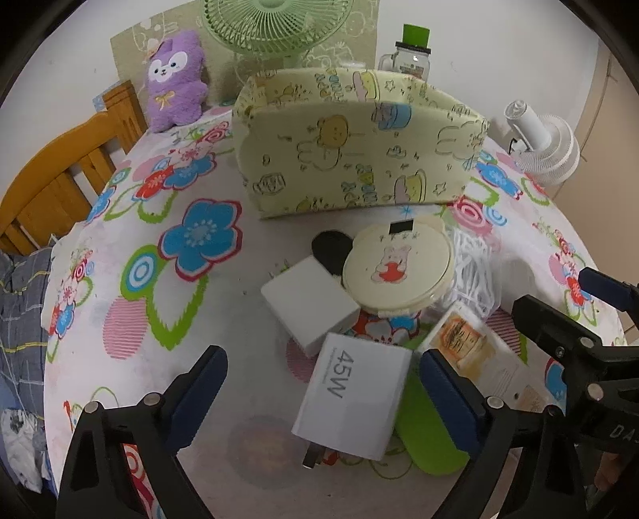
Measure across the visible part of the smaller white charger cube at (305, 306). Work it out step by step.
Actual size: about 3.9 cm
Endpoints: (283, 324), (338, 282)
Apparent size = sqrt((338 - 283)^2 + (324 - 282)^2) = 69 px
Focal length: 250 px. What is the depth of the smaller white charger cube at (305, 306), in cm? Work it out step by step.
Depth = focal length * actual size / apparent size = 250 * 3.9 / 69 = 14.1 cm
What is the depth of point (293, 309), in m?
0.13
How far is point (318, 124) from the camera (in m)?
0.13
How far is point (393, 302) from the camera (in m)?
0.13
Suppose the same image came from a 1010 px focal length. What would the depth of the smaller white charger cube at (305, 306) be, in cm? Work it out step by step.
Depth = focal length * actual size / apparent size = 1010 * 3.9 / 69 = 57.1 cm
